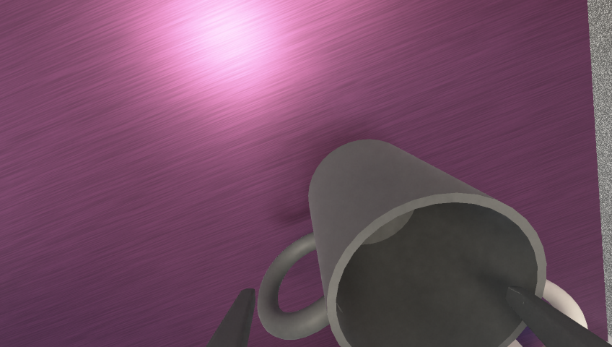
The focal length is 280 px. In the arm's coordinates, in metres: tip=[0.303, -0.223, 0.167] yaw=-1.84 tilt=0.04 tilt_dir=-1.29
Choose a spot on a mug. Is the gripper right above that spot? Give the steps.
Mug: pixel (408, 259)
Spot straight below the gripper: (338, 198)
Offset right in the image ≈ 0.038 m
Offset up in the image ≈ -0.027 m
Image right, in the arm's axes = (cos(yaw), sin(yaw)) = (cos(-1.84), sin(-1.84)) = (-0.266, -0.964)
Image up, in the arm's axes = (-sin(yaw), cos(yaw)) = (0.964, -0.266)
Move = offset right * image right + offset up * image up = 0.038 * (-0.266, -0.964) + (-0.027) * (0.964, -0.266) = (-0.036, -0.029) m
Goal = tip + move = (0.303, -0.223) + (-0.036, -0.029) = (0.267, -0.252) m
Distance to move = sqrt((-0.036)^2 + (-0.029)^2) = 0.046 m
Lined up (within 0.02 m)? 0.046 >= 0.02, so no
